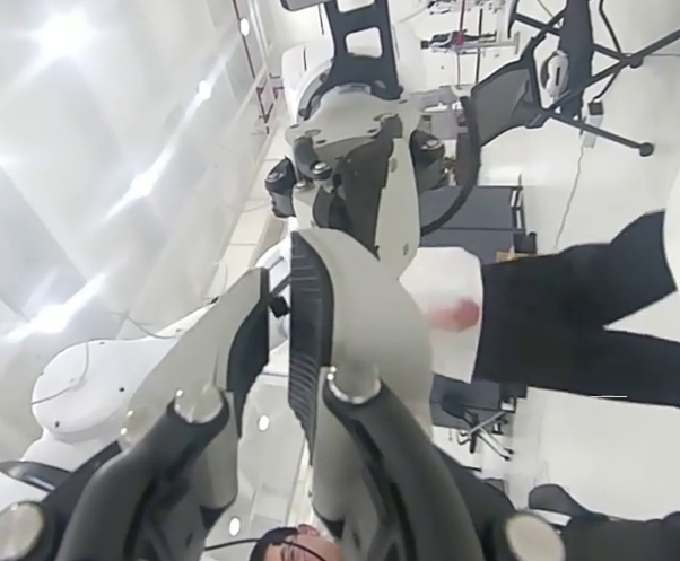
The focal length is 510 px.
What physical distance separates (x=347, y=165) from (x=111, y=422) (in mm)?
445

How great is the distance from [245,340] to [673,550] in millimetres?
955

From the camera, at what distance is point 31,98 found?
3.264 metres

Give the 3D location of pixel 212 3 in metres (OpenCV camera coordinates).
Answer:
(-1.399, -3.000, 5.185)

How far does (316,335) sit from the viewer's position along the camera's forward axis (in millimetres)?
105

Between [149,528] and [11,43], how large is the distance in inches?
161.50

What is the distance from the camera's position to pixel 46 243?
11.510 ft

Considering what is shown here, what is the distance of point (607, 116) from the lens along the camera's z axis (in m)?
3.104

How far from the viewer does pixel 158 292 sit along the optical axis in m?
4.730

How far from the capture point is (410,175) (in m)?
0.211

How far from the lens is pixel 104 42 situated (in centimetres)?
383.8

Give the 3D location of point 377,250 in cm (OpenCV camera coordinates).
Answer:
(1.2, -1.2, 18.9)

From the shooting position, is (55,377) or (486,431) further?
(486,431)

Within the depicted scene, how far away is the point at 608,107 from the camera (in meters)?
3.063

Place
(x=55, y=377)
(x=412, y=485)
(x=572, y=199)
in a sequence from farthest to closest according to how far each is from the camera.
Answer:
(x=572, y=199) → (x=55, y=377) → (x=412, y=485)

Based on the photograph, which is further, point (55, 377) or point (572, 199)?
point (572, 199)

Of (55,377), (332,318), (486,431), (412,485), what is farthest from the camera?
(486,431)

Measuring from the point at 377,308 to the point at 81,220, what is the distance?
14.006ft

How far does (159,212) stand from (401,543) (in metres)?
4.981

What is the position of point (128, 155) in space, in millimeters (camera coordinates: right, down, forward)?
(-1896, -1115, 4202)

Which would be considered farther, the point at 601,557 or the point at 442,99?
the point at 601,557

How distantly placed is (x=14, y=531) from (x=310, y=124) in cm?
23.6

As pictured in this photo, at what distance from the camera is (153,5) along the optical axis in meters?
4.312
